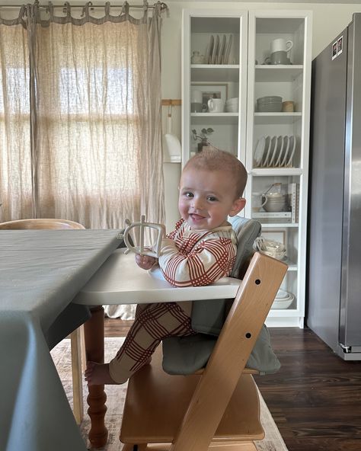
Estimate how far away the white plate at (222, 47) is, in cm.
243.2
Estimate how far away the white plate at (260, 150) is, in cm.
248.0
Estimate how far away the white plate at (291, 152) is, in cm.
249.2
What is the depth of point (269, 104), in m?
2.469
